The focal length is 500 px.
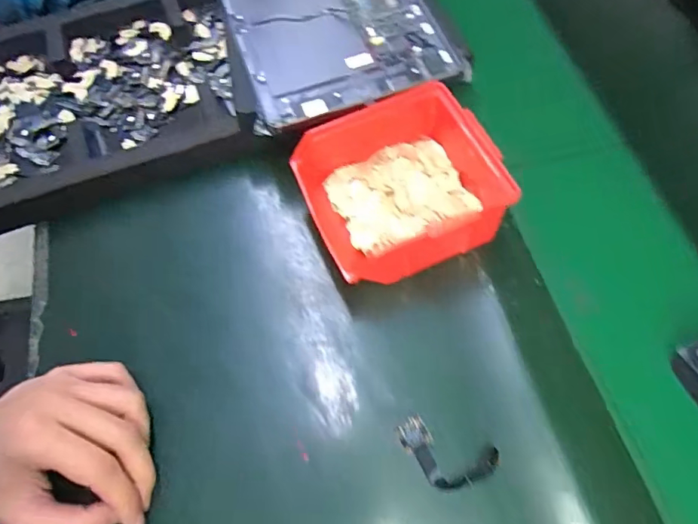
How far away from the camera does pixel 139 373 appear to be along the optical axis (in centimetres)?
36.7

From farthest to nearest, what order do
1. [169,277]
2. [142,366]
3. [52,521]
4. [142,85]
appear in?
[142,85] > [169,277] > [142,366] > [52,521]

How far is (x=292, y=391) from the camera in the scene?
353 millimetres

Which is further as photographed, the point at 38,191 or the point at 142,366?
the point at 38,191

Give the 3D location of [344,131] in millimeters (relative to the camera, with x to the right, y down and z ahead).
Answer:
(-3, -102, 387)

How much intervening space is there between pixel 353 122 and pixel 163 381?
24.0 centimetres

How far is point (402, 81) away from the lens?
40.8 cm

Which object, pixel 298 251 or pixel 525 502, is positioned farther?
pixel 298 251

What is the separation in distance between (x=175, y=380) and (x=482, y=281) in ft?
0.794

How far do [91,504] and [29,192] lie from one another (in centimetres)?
26.0

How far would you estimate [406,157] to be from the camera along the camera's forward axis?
0.416 metres

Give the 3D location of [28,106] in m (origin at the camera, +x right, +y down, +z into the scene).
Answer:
(-0.294, -0.143, 0.452)

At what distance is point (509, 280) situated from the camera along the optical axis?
385 millimetres

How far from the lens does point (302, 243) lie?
40.2 centimetres

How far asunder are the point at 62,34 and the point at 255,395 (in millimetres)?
411

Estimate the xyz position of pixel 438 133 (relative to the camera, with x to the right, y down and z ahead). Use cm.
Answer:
(7.6, -10.9, 42.4)

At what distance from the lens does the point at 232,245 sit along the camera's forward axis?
409 millimetres

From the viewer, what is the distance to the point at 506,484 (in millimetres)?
319

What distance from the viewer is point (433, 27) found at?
1.448 ft

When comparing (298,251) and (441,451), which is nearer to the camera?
(441,451)

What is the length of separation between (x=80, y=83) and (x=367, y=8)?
27.7cm

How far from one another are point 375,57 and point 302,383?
276 millimetres

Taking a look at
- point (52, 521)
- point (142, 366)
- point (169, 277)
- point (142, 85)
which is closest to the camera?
point (52, 521)
